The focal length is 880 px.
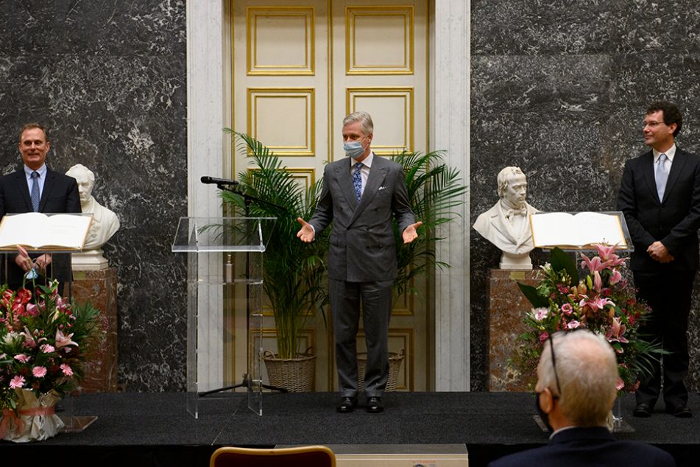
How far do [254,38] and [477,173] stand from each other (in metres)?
1.98

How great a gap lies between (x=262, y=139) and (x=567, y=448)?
16.7 ft

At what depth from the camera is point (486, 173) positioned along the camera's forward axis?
253 inches

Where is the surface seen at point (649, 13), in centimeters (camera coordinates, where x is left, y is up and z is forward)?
(-218, 160, 642)

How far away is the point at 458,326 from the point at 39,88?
355 centimetres

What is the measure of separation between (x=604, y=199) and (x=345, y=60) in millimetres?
2196

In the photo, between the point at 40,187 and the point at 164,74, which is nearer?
the point at 40,187

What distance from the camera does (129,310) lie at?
256 inches

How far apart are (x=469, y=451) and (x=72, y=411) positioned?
2.32 metres

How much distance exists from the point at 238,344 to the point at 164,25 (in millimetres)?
2697

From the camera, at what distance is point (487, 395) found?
5741 millimetres

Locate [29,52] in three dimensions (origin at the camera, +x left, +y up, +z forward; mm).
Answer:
(2360, 1332, 6517)

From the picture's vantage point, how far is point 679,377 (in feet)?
16.7

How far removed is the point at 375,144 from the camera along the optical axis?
6731 millimetres

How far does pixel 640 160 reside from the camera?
5.31 m

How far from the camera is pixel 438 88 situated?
6.43 meters

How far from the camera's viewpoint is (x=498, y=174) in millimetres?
6242

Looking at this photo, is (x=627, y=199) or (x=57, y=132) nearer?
(x=627, y=199)

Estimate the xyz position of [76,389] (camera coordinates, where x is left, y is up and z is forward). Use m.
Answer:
(1.42, -0.81, 4.59)

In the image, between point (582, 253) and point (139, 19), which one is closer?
point (582, 253)

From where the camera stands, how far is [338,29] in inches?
265
